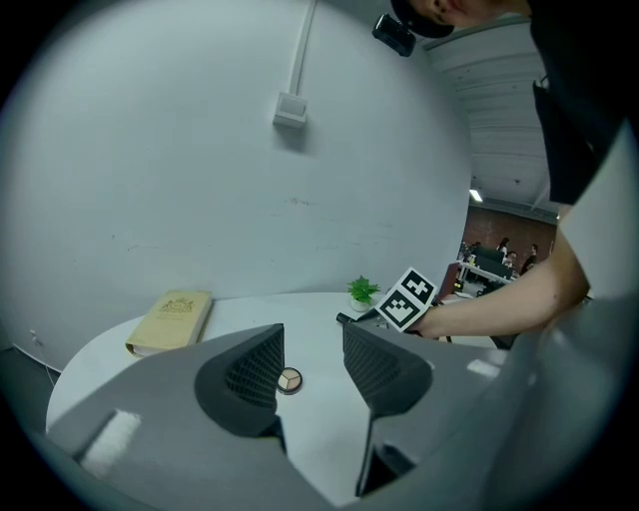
**Question:** How far apart are point 297,386 and point 197,252 in real space, point to point?
a) 59 centimetres
b) 42 centimetres
c) 30 centimetres
**Answer:** b) 42 centimetres

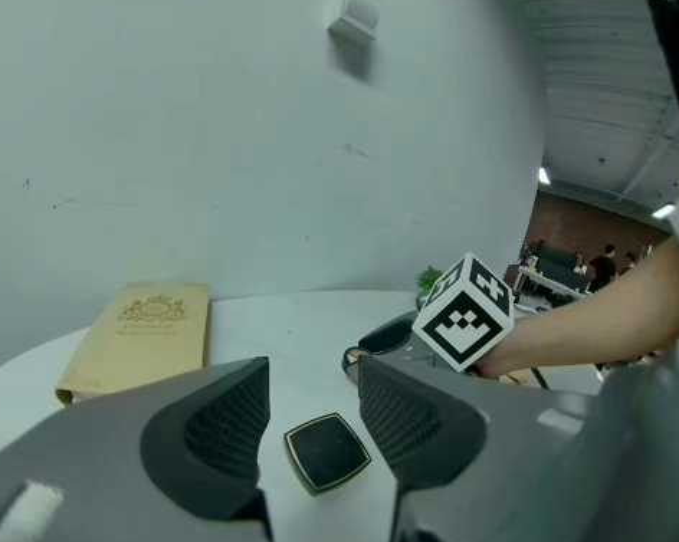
**Question:** How far apart are the compact at pixel 327,453 and point 481,301 in real space, point to point?
a) 79 centimetres
b) 9 centimetres
c) 19 centimetres
d) 39 centimetres
**Answer:** c) 19 centimetres

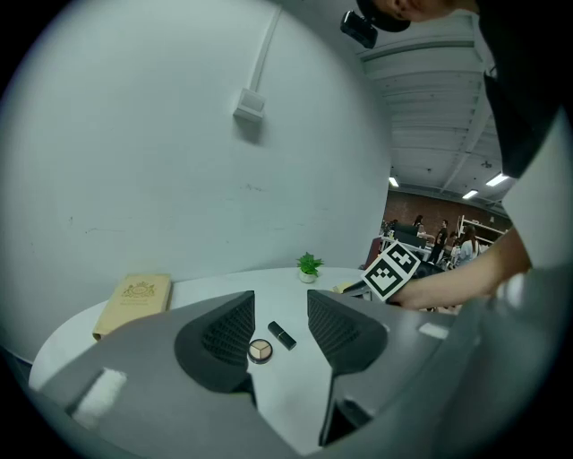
**Question:** How far apart are point 355,253 and point 239,316 in real space, point to point?
a) 228 centimetres
b) 139 centimetres
**Answer:** b) 139 centimetres

